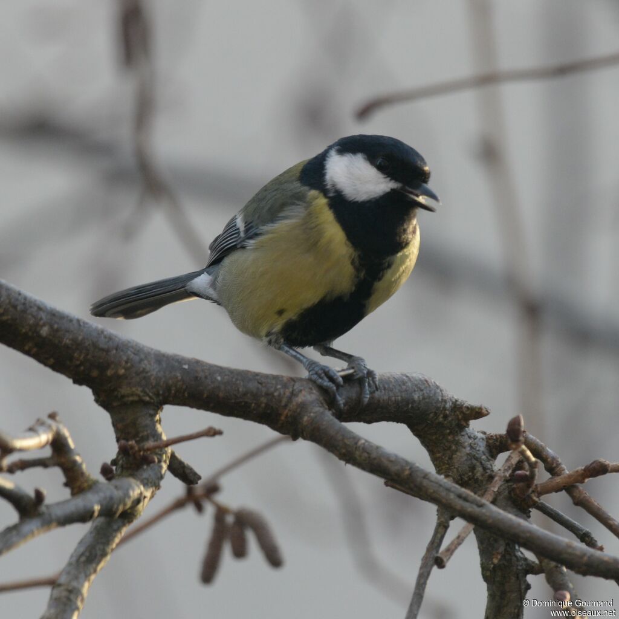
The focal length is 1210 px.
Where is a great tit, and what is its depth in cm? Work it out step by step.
Location: (311, 254)
Endpoints: (98, 315), (430, 172)
Span in the image = √((430 − 98)² + (315 − 172)²) = 361 px
Actual span ≈ 11.6 cm
Distance = focal length × actual span ÷ span in the image = 1210 × 11.6 ÷ 361 = 38.9 cm
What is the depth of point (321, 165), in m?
0.412
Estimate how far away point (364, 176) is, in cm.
39.3
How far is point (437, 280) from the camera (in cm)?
41.3
